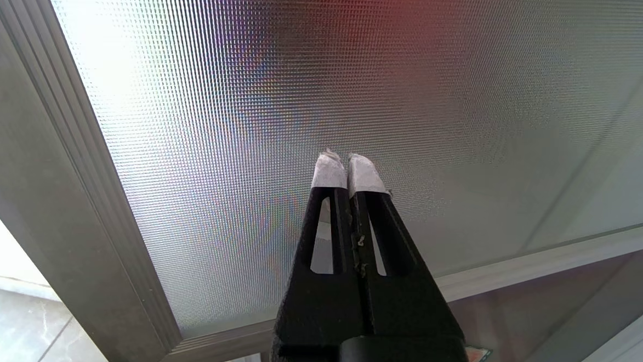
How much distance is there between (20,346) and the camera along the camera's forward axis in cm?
106.5

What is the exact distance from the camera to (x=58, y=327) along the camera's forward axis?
1.113m

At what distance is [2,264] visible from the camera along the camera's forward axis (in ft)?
3.604

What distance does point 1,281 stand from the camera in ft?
3.782

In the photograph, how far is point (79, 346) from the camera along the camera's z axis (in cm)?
108.0
